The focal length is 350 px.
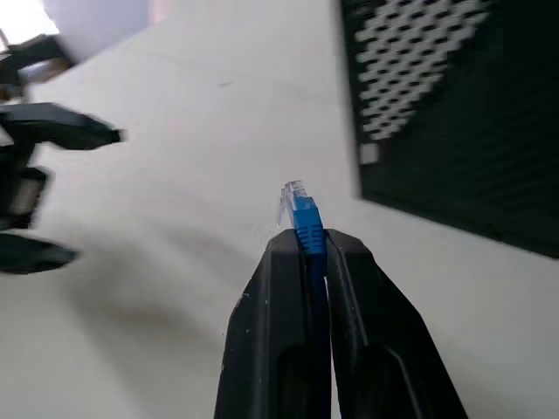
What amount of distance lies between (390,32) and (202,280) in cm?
18.2

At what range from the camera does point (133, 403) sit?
0.619 feet

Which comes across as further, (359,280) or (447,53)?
(447,53)

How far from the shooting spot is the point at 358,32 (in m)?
0.168

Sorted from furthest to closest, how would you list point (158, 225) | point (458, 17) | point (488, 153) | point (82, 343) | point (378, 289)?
1. point (158, 225)
2. point (82, 343)
3. point (488, 153)
4. point (458, 17)
5. point (378, 289)

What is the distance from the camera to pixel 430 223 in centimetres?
21.8

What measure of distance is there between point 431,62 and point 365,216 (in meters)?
0.106

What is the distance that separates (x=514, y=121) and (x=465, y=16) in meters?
0.053

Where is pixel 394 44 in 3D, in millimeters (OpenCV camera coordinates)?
(57, -79, 162)

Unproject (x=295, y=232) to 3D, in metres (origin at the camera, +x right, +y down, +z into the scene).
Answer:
(0.005, 0.006, 0.091)

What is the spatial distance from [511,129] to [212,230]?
0.195 m

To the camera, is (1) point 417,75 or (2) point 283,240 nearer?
(2) point 283,240

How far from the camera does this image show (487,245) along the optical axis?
19.8cm

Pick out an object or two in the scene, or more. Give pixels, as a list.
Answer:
- thin bright-blue ethernet cable [305, 218]

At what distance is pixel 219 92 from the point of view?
411mm

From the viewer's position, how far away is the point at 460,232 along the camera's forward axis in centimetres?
20.8

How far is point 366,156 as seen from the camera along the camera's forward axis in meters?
0.225

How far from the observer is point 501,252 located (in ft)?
0.632
